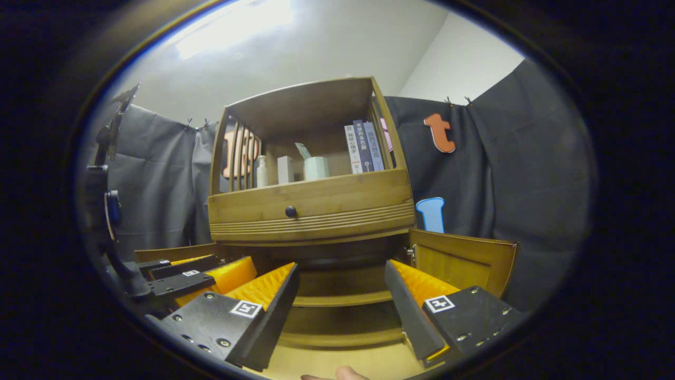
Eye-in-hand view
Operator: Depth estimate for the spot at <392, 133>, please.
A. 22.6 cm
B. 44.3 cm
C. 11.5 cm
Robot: B.
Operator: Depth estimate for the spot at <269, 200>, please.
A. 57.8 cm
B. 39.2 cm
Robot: B.
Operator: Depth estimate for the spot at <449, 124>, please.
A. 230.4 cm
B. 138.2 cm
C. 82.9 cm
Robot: C.
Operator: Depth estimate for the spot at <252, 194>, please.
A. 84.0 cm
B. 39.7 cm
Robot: B.
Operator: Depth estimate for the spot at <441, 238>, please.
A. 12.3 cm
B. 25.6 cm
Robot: B.
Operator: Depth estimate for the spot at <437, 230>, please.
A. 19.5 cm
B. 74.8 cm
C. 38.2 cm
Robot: B.
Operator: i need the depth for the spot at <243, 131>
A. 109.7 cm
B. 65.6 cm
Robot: B.
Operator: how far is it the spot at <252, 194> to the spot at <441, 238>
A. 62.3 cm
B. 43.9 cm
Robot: B.
